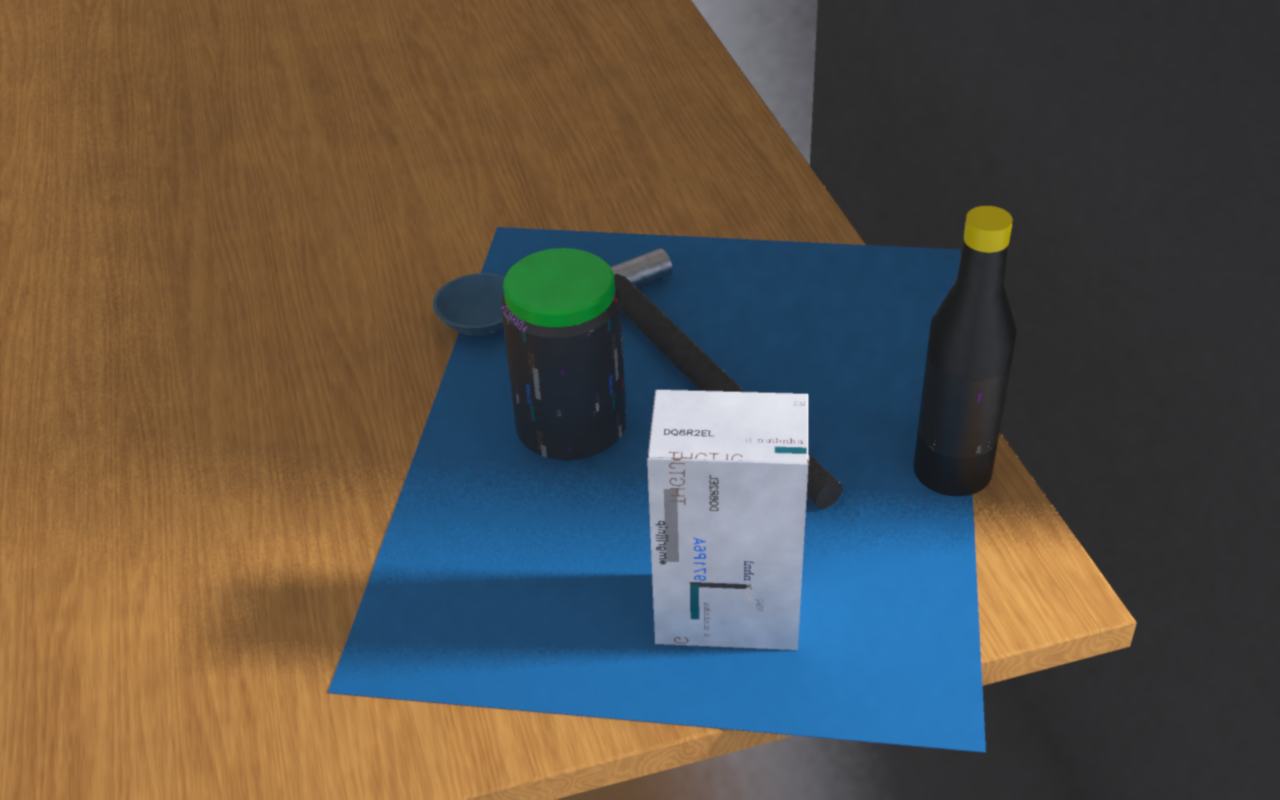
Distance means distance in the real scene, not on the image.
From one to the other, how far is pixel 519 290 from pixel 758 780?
1024 mm

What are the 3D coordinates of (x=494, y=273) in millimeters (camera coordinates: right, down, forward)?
(-133, -116, 1341)

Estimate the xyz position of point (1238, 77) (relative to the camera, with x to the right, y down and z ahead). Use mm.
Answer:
(511, -275, 1250)

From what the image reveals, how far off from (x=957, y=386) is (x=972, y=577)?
13.7 centimetres

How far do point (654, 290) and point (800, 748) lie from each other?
848 mm

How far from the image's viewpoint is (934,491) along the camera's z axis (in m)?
1.11

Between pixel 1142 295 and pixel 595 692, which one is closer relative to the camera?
pixel 595 692

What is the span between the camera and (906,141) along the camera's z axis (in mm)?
1959

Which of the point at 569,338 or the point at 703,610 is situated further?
the point at 569,338

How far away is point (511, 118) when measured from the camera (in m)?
1.55

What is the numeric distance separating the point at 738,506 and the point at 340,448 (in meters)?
0.40

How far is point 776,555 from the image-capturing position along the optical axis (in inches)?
36.95

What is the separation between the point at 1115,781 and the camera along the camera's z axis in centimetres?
175.5

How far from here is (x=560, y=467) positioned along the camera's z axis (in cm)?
114.4

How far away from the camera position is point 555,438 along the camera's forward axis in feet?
3.70

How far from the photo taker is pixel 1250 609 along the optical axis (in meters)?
1.40

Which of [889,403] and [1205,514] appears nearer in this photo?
[889,403]
